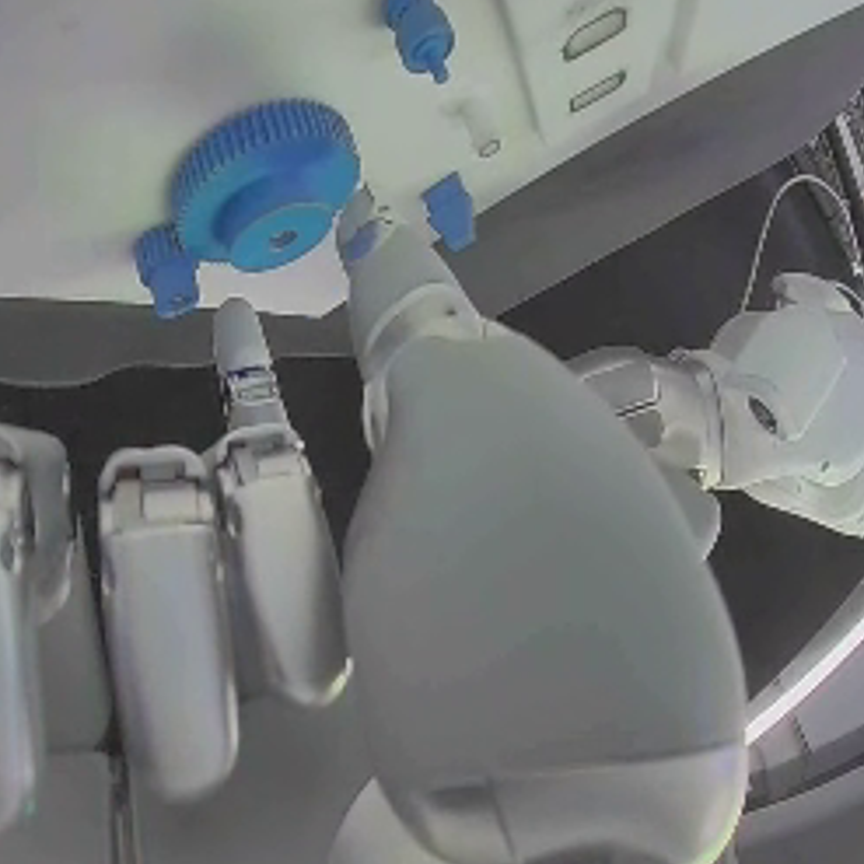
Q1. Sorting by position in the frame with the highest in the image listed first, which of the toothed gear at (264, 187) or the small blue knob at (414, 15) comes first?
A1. the small blue knob

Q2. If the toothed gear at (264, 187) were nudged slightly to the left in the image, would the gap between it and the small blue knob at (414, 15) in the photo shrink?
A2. no

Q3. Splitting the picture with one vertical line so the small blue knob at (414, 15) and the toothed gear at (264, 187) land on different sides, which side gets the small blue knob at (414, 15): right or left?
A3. right

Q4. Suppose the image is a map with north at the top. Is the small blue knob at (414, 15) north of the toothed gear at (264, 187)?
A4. yes

